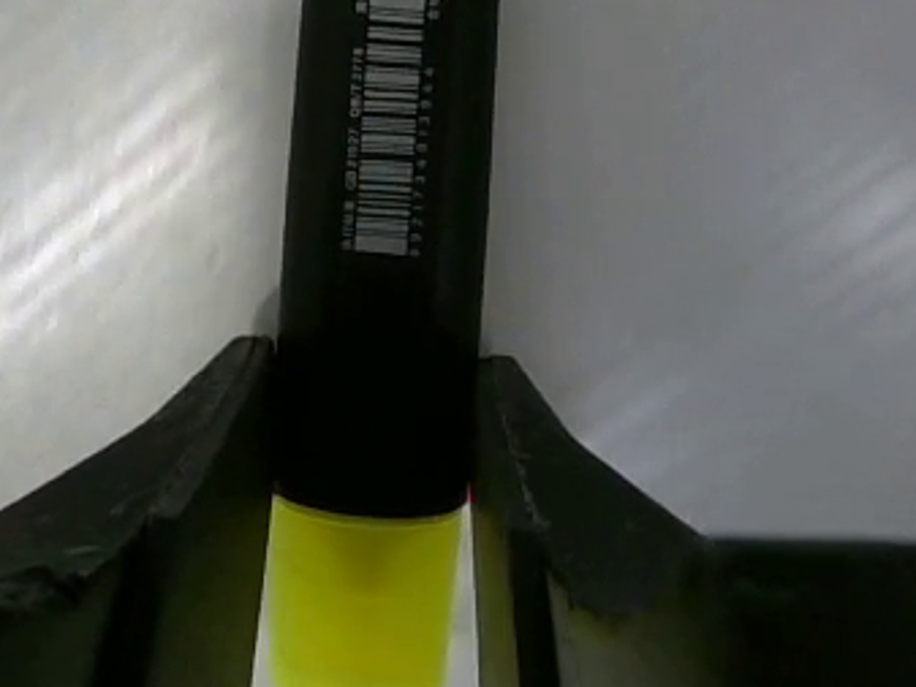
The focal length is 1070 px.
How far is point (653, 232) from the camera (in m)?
0.146
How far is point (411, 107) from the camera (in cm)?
12.9
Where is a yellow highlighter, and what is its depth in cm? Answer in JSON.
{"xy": [395, 71], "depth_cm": 12.8}
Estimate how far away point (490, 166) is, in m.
0.135
